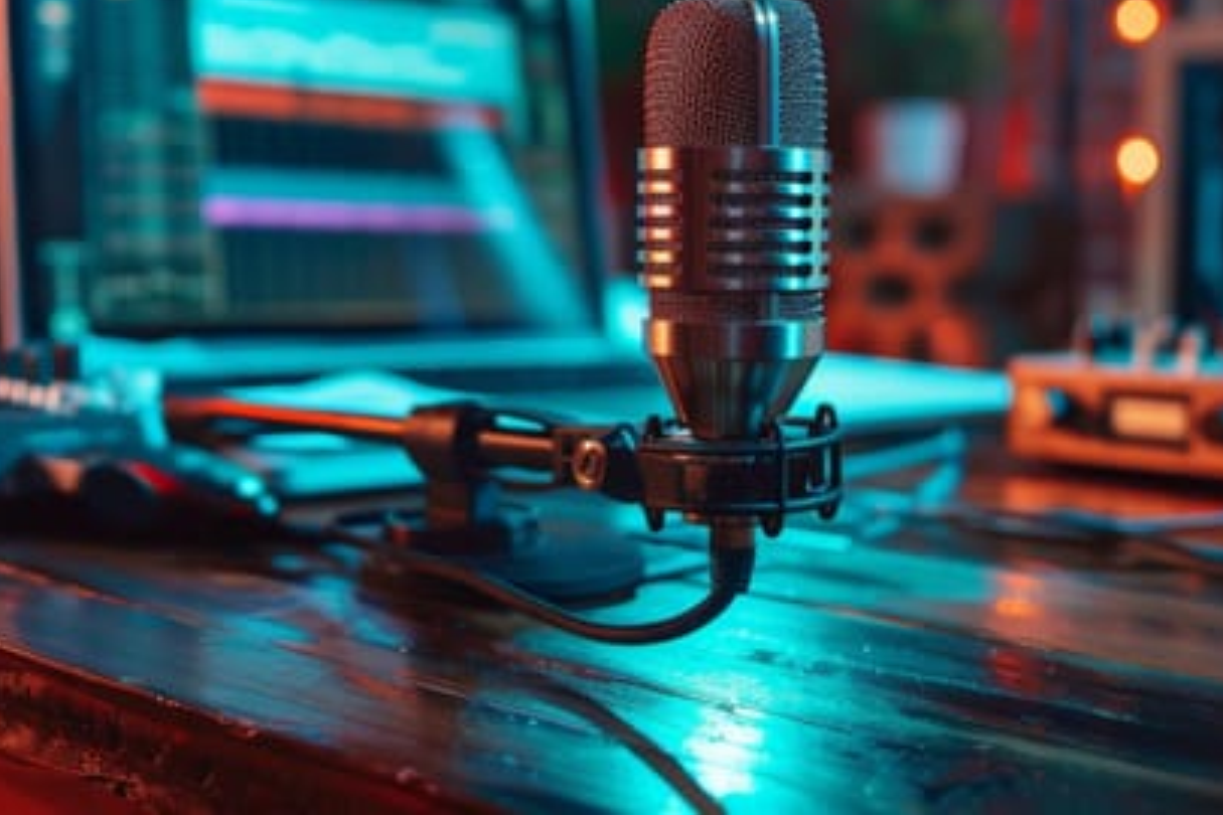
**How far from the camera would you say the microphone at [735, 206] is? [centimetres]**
77.7 centimetres.

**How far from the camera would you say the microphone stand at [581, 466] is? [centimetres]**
83.3 centimetres.

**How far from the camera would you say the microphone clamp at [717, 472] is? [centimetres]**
78.4 centimetres.

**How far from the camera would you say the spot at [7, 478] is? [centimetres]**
102.4 centimetres.

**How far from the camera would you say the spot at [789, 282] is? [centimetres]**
78.8 centimetres.

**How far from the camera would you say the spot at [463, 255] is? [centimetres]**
147.3 centimetres.

